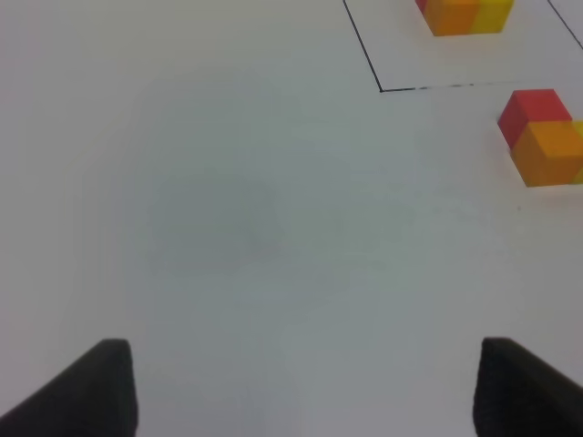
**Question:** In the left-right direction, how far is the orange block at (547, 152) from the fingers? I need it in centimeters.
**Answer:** 20.3 cm right

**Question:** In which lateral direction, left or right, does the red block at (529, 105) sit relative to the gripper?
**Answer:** right

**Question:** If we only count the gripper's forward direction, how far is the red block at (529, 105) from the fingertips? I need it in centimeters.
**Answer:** 38.2 cm

